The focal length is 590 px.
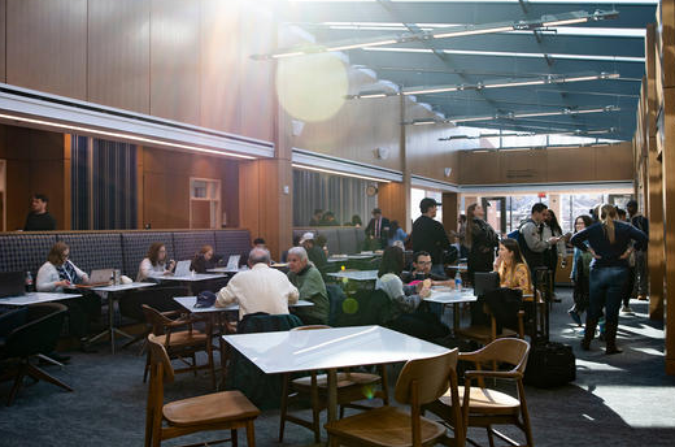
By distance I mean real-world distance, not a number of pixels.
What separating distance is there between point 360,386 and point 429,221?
479 cm

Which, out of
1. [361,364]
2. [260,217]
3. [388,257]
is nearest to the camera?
[361,364]

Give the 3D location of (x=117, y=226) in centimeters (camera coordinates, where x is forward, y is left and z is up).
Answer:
(1196, 449, -7)

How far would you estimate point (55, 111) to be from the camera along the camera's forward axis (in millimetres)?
7180

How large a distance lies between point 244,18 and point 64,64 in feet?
14.4

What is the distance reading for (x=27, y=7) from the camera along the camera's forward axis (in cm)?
691

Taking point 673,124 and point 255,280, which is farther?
point 673,124

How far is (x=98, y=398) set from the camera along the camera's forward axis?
16.9ft

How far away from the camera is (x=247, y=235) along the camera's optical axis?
11.4 metres

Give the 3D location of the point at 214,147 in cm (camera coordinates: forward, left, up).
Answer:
(1005, 210, 130)

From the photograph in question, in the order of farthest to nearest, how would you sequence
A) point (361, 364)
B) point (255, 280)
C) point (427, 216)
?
point (427, 216) → point (255, 280) → point (361, 364)

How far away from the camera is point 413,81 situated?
17065 mm

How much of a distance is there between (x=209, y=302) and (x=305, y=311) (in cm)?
88

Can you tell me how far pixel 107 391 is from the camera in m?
5.36

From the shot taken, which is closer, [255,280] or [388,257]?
[255,280]

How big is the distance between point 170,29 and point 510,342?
7.73 meters

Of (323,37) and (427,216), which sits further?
(323,37)

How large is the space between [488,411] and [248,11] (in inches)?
376

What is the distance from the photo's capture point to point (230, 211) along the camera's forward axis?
1448 cm

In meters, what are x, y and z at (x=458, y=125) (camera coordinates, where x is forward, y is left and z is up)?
(22.92, -4.75, 3.84)

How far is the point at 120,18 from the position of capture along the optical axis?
27.1 ft

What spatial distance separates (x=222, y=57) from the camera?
34.1 feet

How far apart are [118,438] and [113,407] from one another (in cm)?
80
